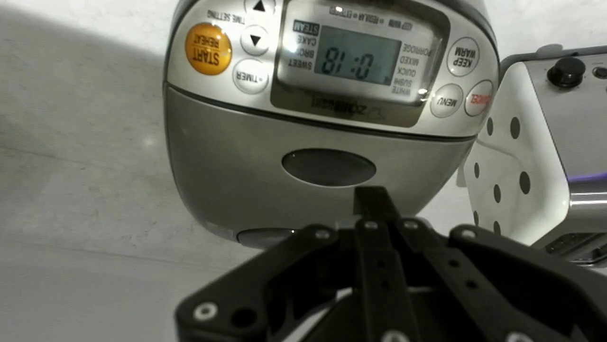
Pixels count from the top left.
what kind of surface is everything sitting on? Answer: it's a plain, pale grey or whitish surface.
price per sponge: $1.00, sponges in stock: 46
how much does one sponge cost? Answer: $1.00
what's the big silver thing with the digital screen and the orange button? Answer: a rice cooker
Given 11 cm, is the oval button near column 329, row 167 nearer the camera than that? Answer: No.
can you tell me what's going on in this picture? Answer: a silver rice cooker with a lit display and several buttons appears upside down in the view. a black gripper reaches in from the bottom edge, and something white with dark spots sits off to the right beside a silver appliance with a black knob.
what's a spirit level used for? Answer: it's used to check whether a surface is perfectly horizontal or vertical.
